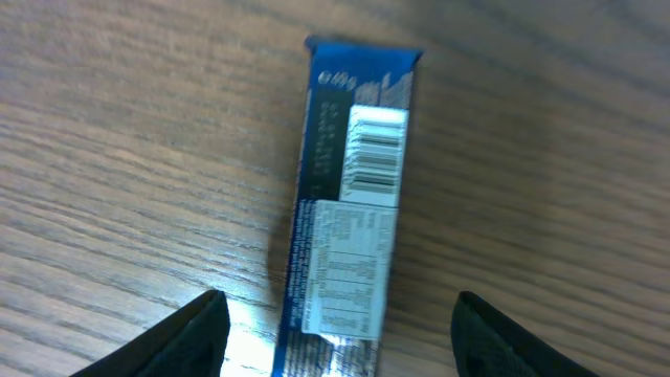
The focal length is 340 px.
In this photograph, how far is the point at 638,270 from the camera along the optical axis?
12.3cm

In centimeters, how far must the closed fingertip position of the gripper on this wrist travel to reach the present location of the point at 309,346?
2.0

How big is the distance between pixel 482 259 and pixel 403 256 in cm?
2.9

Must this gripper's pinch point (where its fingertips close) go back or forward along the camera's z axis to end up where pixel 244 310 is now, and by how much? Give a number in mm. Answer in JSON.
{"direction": "forward", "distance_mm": 29}

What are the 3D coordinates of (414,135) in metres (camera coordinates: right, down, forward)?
(0.028, -0.020, 0.125)

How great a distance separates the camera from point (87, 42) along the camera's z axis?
0.420 ft

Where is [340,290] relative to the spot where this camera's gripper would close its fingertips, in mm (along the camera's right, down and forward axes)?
(2, -2, 10)

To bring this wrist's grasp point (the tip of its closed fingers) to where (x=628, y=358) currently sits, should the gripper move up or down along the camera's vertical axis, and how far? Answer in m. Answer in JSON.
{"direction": "down", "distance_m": 0.028}

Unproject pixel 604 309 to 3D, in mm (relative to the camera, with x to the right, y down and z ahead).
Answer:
(97, 44, 122)

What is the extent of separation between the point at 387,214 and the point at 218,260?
0.07 meters

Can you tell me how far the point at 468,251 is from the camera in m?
0.12

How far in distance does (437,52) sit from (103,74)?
126 millimetres

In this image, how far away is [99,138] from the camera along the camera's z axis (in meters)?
0.13

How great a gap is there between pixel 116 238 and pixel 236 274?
0.05 m

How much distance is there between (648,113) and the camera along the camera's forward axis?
0.12 metres

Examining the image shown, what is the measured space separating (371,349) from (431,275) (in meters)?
0.04

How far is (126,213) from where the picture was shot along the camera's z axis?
126 millimetres

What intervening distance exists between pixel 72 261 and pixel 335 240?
101 millimetres

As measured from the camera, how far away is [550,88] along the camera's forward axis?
125mm

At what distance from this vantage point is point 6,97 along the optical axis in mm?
128

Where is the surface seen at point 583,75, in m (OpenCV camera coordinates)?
(0.091, -0.042, 0.125)

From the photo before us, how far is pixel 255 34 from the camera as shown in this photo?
0.417 ft
